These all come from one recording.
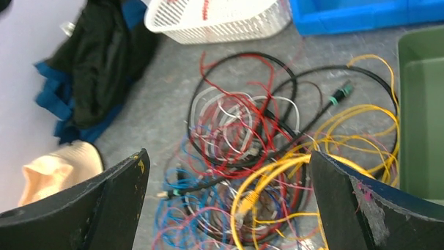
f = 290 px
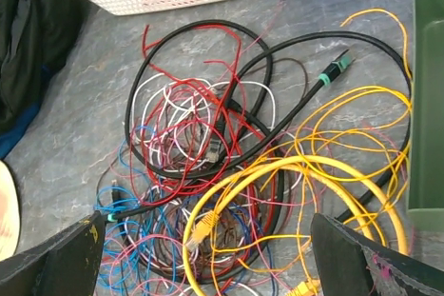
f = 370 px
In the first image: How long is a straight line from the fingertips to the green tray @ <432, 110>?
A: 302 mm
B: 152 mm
A
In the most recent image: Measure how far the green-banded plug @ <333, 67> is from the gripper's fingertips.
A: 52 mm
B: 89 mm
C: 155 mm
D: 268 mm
D
